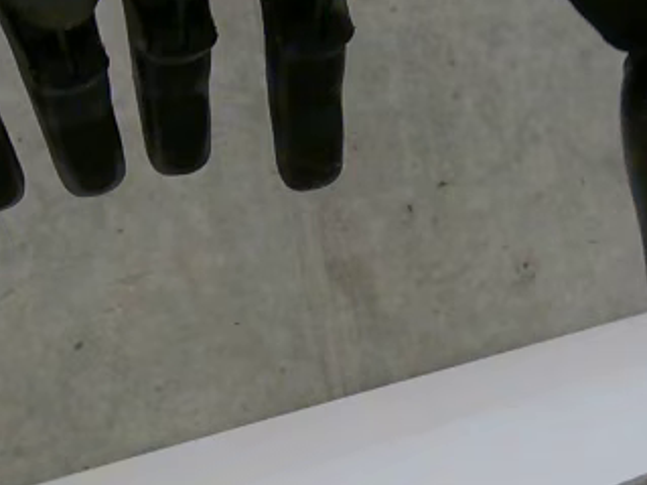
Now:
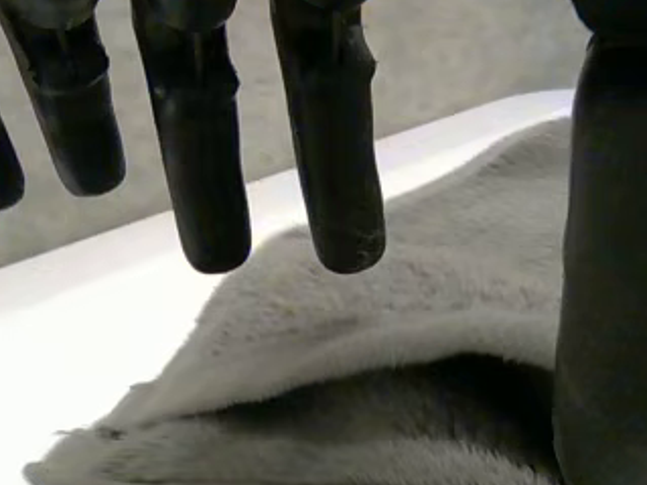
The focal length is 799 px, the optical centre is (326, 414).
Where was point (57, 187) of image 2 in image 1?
[408, 328]
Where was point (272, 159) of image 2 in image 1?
[595, 312]
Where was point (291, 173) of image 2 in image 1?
[612, 326]
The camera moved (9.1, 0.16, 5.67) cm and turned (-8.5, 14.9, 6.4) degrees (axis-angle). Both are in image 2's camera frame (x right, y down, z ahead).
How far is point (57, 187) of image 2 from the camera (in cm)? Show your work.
Same point in image 1: (408, 328)
Lens distortion: small
With the camera's turn undone = (408, 328) rotated by (8.5, -14.9, -6.4) degrees = (181, 206)
Shift in x = 181 − 57 = 124 px
Pixels from centre = 181 − 326 = -145 px
Depth = (focal length × move right − pixels from centre × move ahead) ÷ shift = (799 × 9.1 − (-145) × 5.67) ÷ 124 = (7270.9 − (-822.15)) ÷ 124 = 8093.05 ÷ 124 = 65.3 cm
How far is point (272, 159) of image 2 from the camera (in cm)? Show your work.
Same point in image 1: (595, 312)
Lens distortion: small
With the camera's turn undone = (595, 312) rotated by (8.5, -14.9, -6.4) degrees = (364, 178)
Shift in x = 364 − 272 = 92 px
Pixels from centre = 364 − 326 = 38 px
Depth = (focal length × move right − pixels from centre × move ahead) ÷ shift = (799 × 9.1 − 38 × 5.67) ÷ 92 = (7270.9 − 215.46) ÷ 92 = 7055.44 ÷ 92 = 76.7 cm
